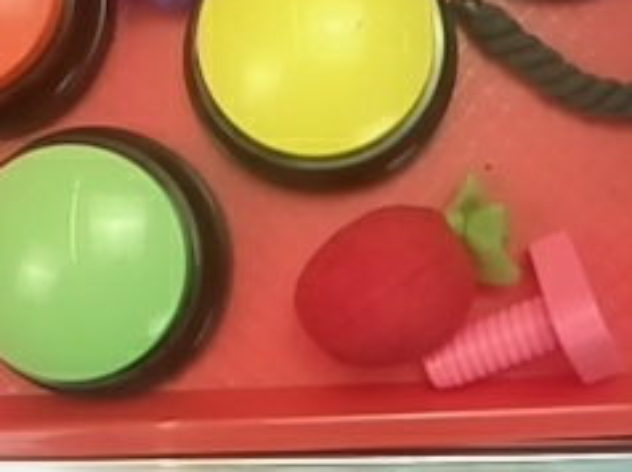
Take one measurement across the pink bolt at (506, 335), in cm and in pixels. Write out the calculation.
Real size ≈ 5.6 cm
Edge pixels: (425, 370), (594, 299)
Apparent size = sqrt((594 - 425)^2 + (370 - 299)^2) = 183 px
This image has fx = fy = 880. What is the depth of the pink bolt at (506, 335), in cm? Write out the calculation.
Distance from the camera = focal length * real size / apparent size = 880 * 5.6 / 183 = 26.9 cm
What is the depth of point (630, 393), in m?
0.28
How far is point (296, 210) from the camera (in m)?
0.29
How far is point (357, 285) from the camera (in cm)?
25.6
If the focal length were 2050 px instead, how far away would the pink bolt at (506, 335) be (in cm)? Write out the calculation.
Distance from the camera = focal length * real size / apparent size = 2050 * 5.6 / 183 = 62.7 cm
